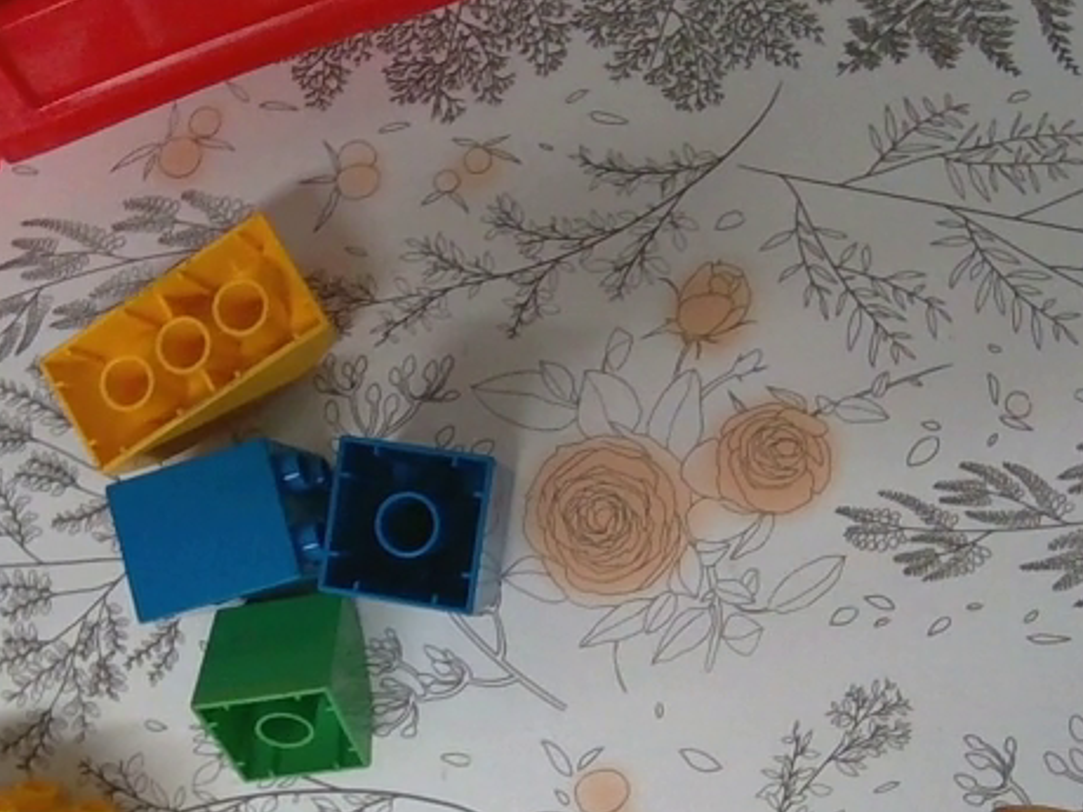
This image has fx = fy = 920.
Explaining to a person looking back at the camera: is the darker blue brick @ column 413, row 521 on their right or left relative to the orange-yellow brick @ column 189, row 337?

left

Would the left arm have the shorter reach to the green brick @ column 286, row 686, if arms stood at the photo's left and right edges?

yes

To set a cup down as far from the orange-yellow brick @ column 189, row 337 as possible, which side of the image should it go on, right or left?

right

